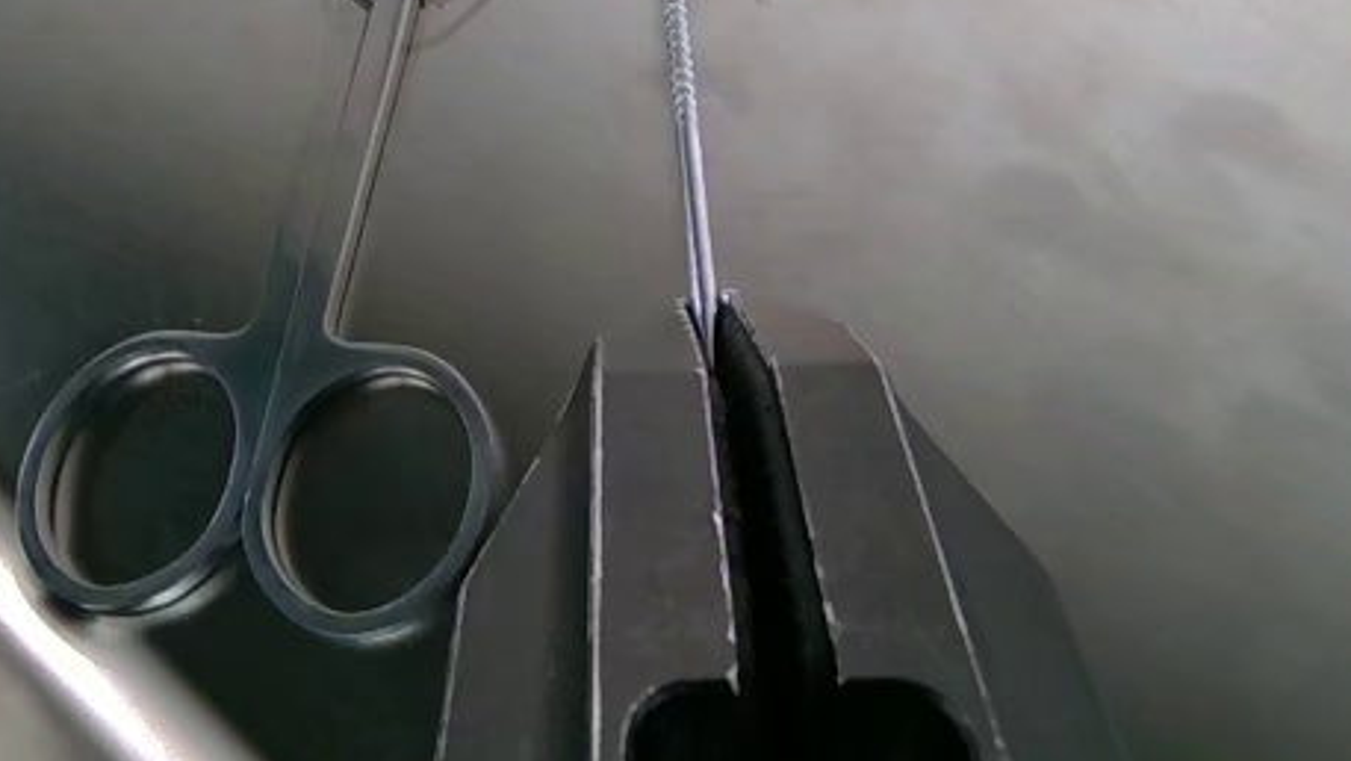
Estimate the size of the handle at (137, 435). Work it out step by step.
True size: about 2.8 cm
Edges: (130, 610), (142, 333)
Size in pixels = sqrt((142 - 130)^2 + (610 - 333)^2) = 277 px
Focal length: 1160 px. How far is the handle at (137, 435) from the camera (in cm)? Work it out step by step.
Distance = focal length * true size / size in pixels = 1160 * 2.8 / 277 = 11.7 cm
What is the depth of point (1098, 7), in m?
0.14
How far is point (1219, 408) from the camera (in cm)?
11.2
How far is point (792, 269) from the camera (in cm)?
12.2
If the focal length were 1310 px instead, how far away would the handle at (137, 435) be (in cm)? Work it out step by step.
Distance = focal length * true size / size in pixels = 1310 * 2.8 / 277 = 13.2 cm
